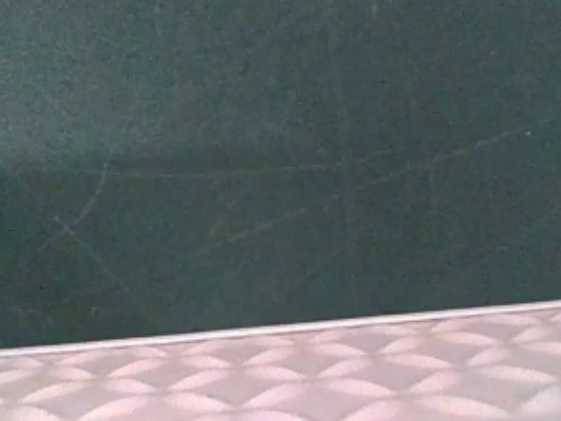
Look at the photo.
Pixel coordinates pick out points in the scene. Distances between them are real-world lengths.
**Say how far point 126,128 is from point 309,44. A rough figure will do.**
Roughly 3 cm

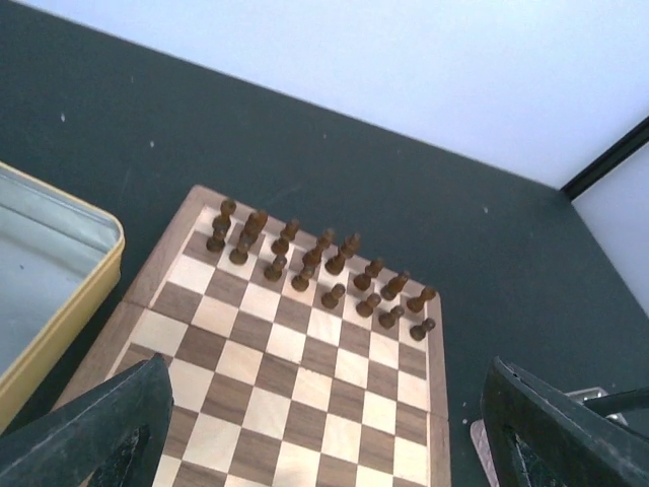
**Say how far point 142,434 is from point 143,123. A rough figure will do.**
Roughly 43 cm

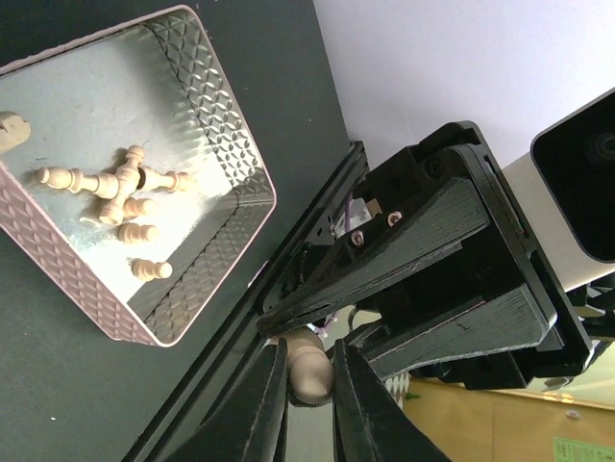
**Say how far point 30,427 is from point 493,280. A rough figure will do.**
Roughly 25 cm

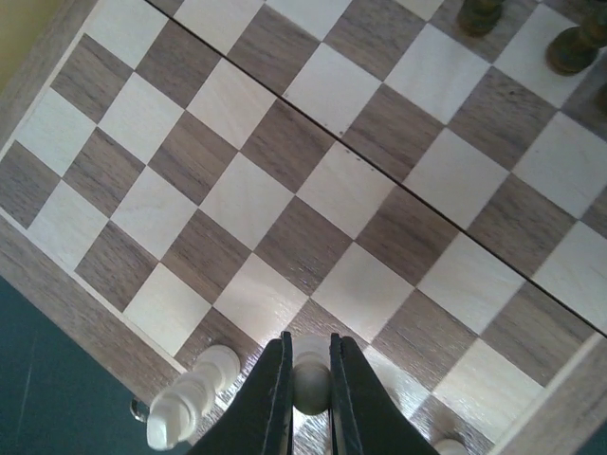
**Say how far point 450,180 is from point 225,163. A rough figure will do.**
Roughly 9 cm

